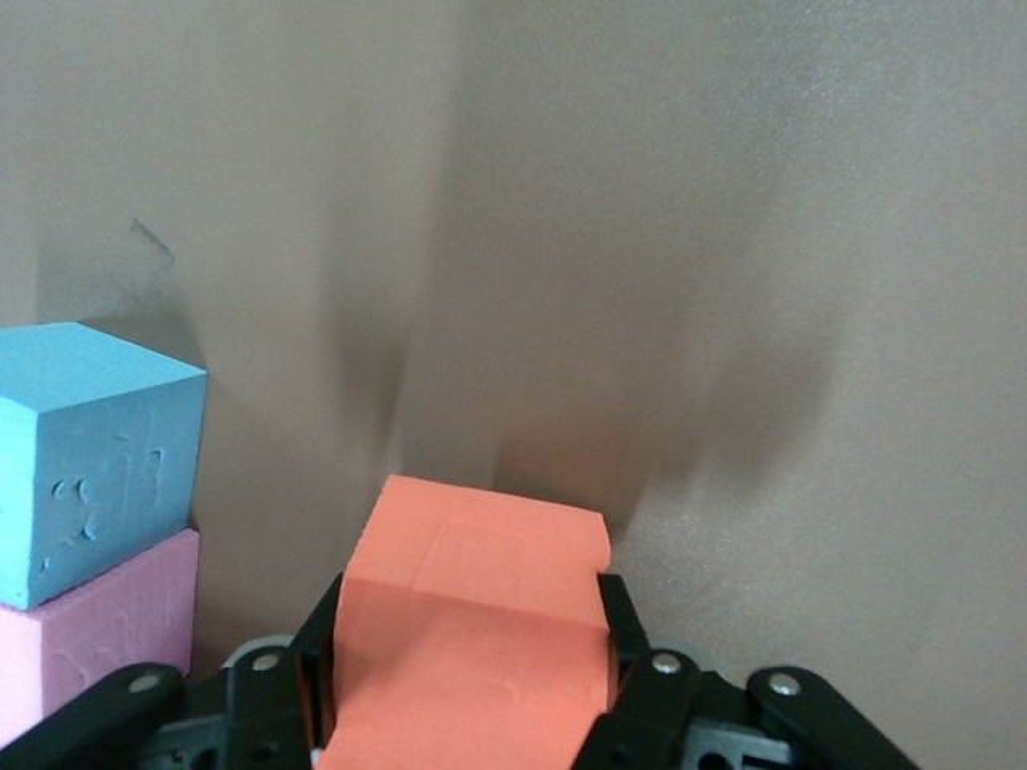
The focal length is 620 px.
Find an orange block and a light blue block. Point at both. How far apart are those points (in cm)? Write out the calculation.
Orange block: at (474, 634), depth ~ 12.0 cm
Light blue block: at (97, 451), depth ~ 17.6 cm
Gap in the image plane ~ 11.5 cm
Depth gap = 17.6 - 12.0 = 5.6 cm
Distance = sqrt(gap in the image plane**2 + depth gap**2) = sqrt(11.5**2 + 5.6**2) = 12.8 cm
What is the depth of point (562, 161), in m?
0.166
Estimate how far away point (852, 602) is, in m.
0.170
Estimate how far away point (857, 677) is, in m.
0.174
